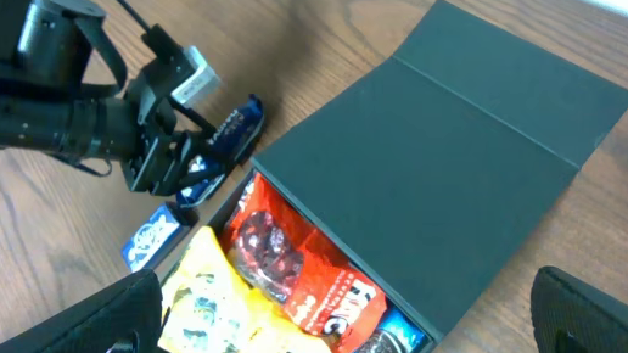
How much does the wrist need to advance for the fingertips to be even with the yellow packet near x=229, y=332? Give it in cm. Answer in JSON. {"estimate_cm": 15.3}
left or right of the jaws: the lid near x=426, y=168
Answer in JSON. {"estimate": "right"}
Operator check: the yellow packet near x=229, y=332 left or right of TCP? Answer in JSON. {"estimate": "left"}
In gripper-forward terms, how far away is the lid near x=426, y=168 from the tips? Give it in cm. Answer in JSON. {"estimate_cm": 22.1}
